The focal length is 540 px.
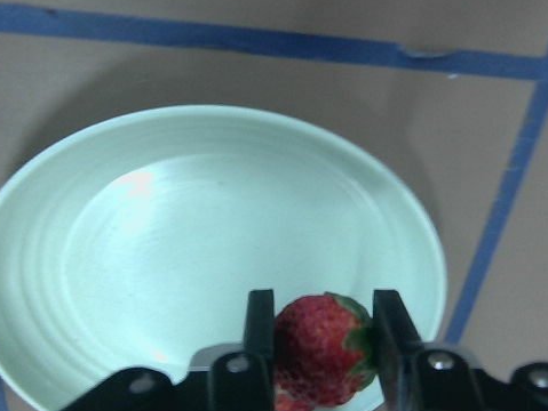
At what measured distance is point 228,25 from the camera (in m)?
0.188

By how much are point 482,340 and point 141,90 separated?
0.723ft

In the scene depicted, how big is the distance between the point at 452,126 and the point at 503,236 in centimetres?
6.9

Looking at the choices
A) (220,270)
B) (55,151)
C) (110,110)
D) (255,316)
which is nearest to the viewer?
(255,316)

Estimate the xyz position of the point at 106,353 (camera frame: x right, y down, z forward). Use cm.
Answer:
(-8.0, 7.1, 26.0)

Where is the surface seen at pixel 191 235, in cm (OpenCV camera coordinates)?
(-3.5, 1.3, 22.7)

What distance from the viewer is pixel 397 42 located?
0.642ft

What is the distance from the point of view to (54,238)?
216 mm

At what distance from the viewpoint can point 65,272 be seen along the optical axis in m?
0.231

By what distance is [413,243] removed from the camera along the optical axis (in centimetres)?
22.1

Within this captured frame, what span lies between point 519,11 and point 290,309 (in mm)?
139

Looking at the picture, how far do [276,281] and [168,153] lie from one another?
0.082 meters

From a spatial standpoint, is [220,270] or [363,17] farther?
[220,270]

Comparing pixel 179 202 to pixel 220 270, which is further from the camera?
pixel 220 270

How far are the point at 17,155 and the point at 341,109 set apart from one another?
127 mm

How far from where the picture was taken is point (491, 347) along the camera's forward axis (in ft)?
0.966

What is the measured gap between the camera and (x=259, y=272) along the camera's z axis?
0.242 metres

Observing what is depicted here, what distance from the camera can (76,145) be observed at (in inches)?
7.09

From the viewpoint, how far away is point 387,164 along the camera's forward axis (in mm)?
225

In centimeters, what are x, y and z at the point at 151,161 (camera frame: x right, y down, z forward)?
(-4.6, -1.6, 20.0)

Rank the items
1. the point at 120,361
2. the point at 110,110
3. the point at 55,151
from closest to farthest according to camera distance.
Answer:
the point at 55,151, the point at 110,110, the point at 120,361

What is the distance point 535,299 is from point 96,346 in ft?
0.726
